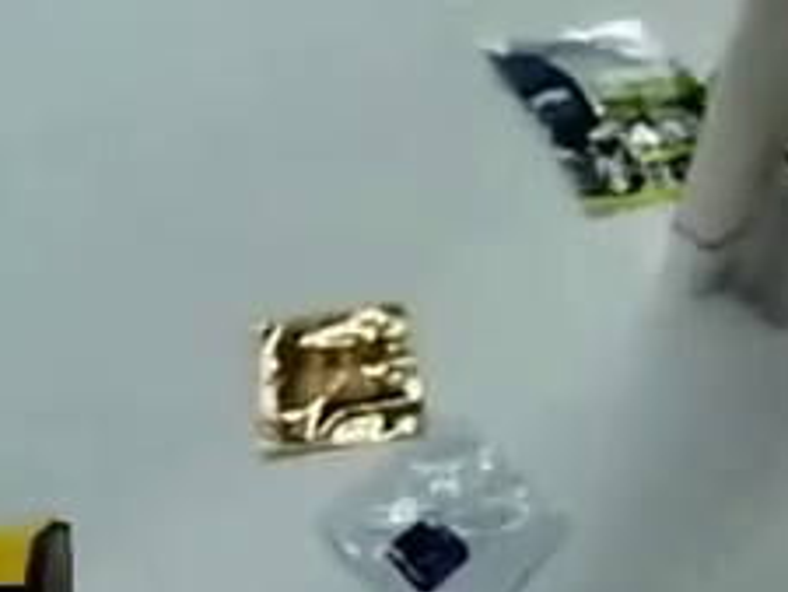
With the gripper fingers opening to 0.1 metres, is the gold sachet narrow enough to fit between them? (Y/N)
Y.

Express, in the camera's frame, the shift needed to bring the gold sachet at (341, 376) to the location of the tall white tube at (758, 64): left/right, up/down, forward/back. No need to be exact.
0.15 metres to the right, then 0.11 metres up, then 0.05 metres back.

